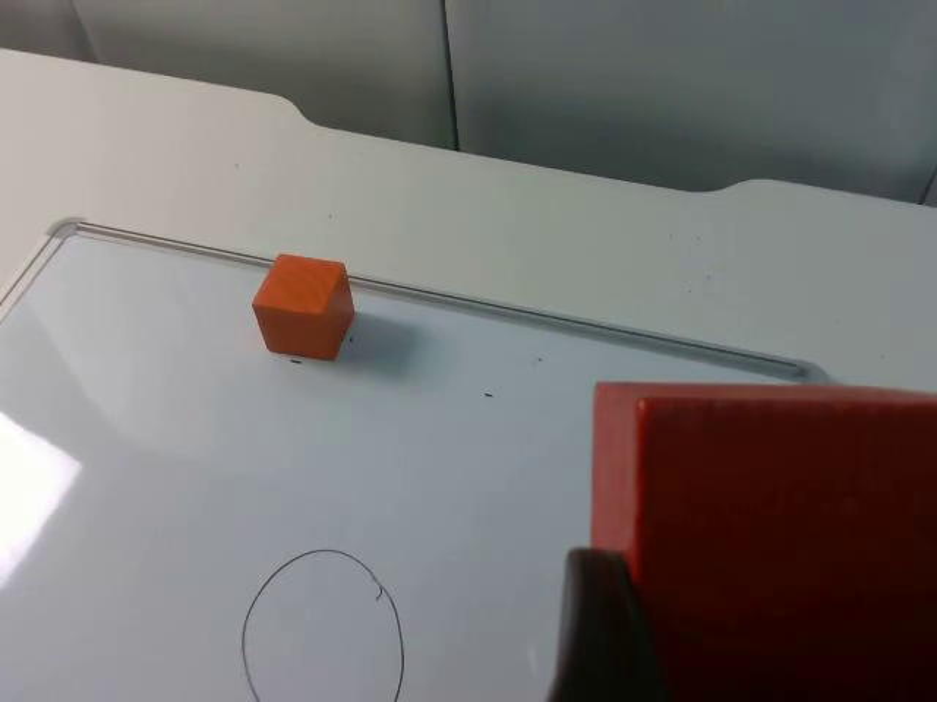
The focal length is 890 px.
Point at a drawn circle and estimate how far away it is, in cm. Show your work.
Location: (319, 632)
Opposite edges: (243, 625), (400, 625)
Size in the image = 400 - 243 = 157 px
Real size ≈ 9.0 cm
Depth = focal length · real size / size in the image = 890 · 9.0 / 157 = 51.0 cm
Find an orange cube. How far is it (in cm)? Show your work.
Location: (303, 307)
Opposite edges: (253, 299), (353, 314)
Size in the image = √((353 - 253)² + (314 - 299)²) = 101 px
Real size ≈ 7.3 cm
Depth = focal length · real size / size in the image = 890 · 7.3 / 101 = 64.3 cm
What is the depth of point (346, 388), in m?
0.611
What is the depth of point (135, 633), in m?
0.518
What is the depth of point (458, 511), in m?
0.551
